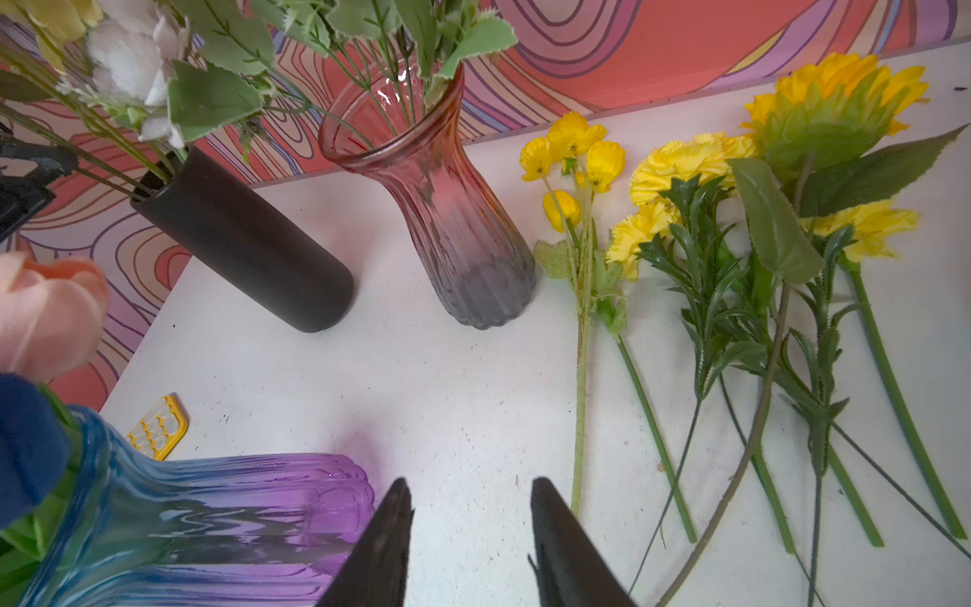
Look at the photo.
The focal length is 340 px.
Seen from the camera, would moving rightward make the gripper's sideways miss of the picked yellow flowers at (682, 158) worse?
no

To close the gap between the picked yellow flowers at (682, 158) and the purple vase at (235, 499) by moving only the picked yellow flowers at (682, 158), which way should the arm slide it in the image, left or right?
left

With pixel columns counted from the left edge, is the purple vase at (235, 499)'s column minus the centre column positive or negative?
negative

